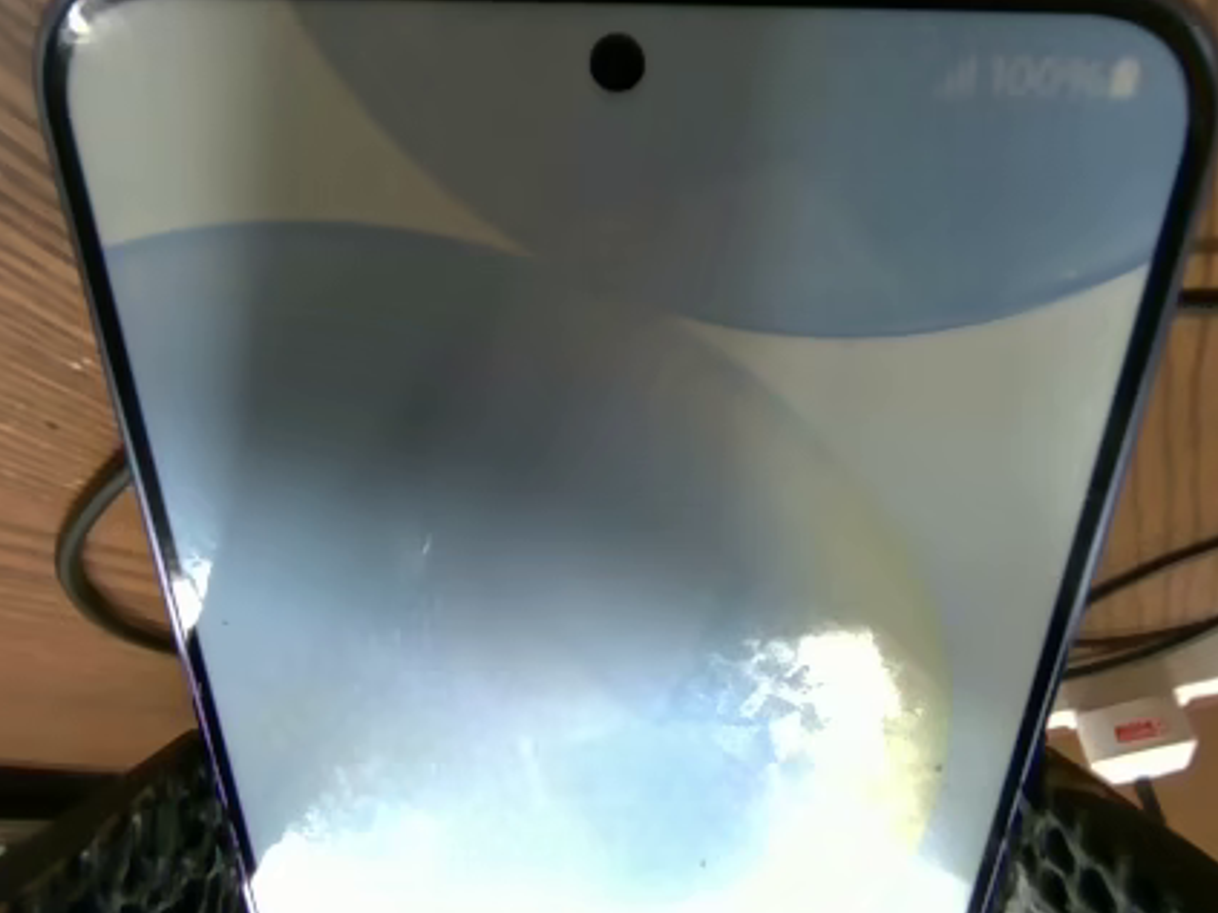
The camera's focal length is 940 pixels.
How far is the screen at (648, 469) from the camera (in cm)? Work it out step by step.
Actual size ≈ 7.5 cm
Endpoints: (136, 462), (1120, 477)
Size in pixels = sqrt((1120 - 136)^2 + (477 - 462)^2) = 984 px
Distance = focal length * actual size / size in pixels = 940 * 7.5 / 984 = 7.2 cm
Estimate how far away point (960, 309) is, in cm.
6.4
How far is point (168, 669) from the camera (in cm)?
27.1
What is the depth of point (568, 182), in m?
0.06
